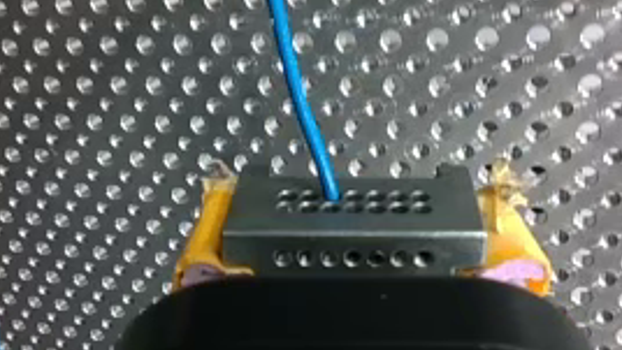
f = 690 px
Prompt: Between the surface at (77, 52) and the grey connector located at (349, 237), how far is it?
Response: Roughly 11 inches

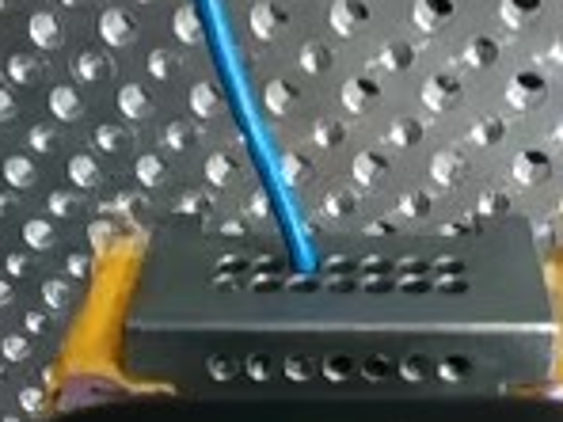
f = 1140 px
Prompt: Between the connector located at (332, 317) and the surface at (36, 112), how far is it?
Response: Roughly 8 inches

